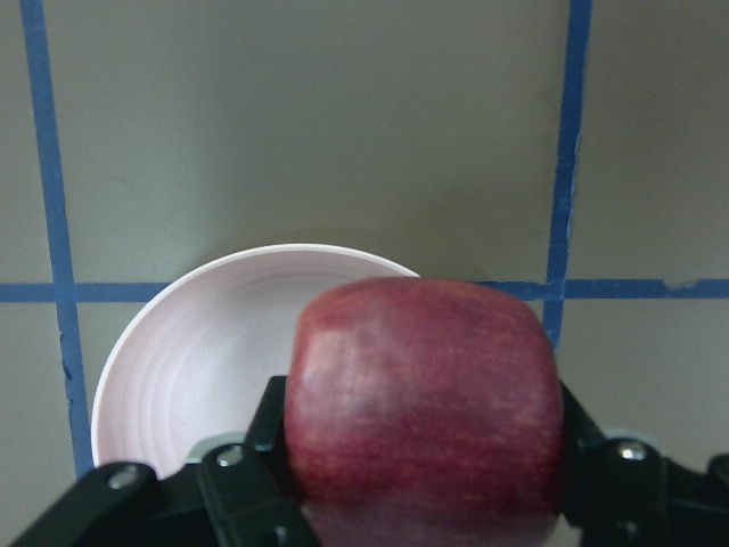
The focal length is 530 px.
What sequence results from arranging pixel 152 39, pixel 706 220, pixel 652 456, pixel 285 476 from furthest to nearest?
pixel 706 220
pixel 152 39
pixel 285 476
pixel 652 456

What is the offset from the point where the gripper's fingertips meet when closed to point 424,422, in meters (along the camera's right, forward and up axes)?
(0.000, -0.043, 0.006)

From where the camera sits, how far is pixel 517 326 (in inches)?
5.16

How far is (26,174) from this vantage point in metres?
0.25

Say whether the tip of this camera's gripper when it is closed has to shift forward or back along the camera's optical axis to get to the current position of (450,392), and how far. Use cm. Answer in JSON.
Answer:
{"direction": "back", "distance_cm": 4.1}

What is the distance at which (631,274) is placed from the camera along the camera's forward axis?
0.860ft

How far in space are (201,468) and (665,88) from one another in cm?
25.0

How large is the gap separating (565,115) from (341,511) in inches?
7.96

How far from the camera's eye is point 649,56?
24.0 centimetres

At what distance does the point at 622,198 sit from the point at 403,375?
185 millimetres

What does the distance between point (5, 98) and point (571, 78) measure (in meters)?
0.26

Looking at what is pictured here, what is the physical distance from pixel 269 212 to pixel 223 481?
16.8cm

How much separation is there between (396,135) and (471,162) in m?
0.04

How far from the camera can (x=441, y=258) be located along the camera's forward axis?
25.8 cm

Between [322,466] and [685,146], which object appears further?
[685,146]

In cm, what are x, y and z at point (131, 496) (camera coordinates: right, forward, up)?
(-4.4, 9.7, -4.1)

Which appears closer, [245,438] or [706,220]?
[245,438]

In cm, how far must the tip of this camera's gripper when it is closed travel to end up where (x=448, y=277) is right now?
11.0

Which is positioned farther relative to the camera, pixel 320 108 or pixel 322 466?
pixel 320 108

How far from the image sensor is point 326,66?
0.24 m

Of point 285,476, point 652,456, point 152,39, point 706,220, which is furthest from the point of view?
point 706,220

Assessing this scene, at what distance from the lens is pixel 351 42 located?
23.6 centimetres

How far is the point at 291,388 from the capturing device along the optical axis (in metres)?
0.13

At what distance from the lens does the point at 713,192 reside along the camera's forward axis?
0.25m

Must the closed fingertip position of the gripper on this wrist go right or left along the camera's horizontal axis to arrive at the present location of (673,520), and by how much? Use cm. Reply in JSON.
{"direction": "right", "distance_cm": 4.3}

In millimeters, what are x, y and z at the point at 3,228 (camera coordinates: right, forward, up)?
(-175, 251, 20)

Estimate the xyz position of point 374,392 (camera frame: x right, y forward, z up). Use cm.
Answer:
(0.0, 11.8, -2.7)
